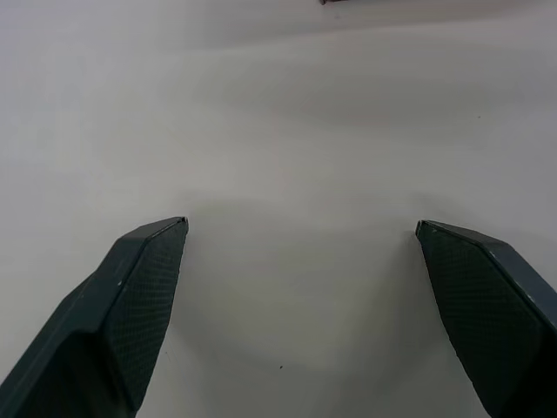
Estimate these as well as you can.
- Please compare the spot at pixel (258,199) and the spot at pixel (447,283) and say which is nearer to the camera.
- the spot at pixel (447,283)
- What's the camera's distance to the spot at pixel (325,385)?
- roughly 9 centimetres
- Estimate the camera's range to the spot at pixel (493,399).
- roughly 7 centimetres
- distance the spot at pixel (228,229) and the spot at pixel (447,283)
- roughly 6 centimetres
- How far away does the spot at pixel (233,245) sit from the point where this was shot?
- roughly 10 centimetres
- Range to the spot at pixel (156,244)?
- roughly 8 centimetres
